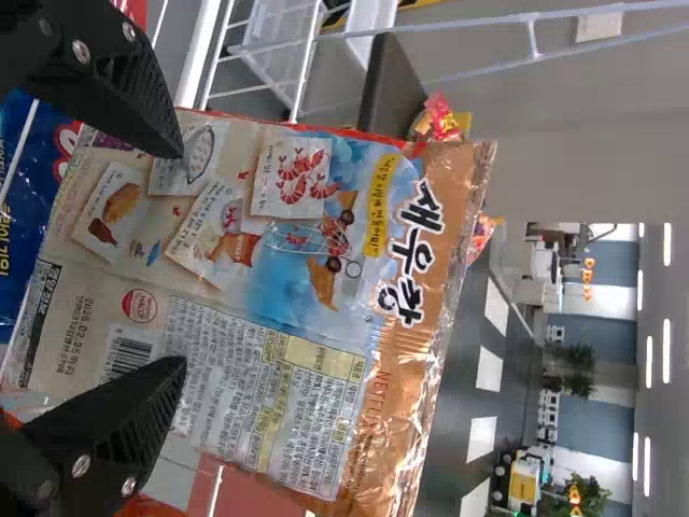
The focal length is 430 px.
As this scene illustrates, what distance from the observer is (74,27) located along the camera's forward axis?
106 millimetres

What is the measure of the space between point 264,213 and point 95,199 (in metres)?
0.080

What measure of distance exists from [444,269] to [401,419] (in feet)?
0.164

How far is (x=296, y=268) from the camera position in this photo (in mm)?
146

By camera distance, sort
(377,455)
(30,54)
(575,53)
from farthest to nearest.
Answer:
(575,53) > (377,455) > (30,54)

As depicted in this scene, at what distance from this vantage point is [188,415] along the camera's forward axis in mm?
148

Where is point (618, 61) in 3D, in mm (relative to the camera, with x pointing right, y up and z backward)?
(758, 548, -1184)

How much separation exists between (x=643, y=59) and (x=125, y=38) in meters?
1.434

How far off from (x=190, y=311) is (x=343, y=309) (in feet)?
0.186

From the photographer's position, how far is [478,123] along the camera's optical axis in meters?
1.378

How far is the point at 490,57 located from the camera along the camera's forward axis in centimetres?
132.5

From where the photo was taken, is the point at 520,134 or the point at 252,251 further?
the point at 520,134

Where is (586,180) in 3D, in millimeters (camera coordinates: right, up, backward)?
(809, 259, -1440)

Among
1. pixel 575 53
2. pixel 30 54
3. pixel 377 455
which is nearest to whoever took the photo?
pixel 30 54

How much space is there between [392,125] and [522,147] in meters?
0.587

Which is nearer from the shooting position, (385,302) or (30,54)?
(30,54)

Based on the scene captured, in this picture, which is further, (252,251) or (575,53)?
(575,53)

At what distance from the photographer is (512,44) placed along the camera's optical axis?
128.7 centimetres

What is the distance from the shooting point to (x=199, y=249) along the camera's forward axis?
157 millimetres

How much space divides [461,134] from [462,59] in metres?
0.273

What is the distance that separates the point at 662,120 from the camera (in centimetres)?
115.4

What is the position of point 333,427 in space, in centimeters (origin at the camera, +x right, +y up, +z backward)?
(-0.5, -5.5, -13.5)

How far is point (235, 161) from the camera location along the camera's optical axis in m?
0.162
